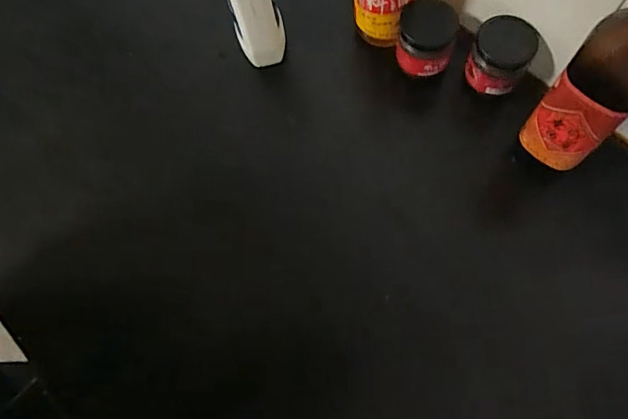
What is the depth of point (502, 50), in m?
0.472
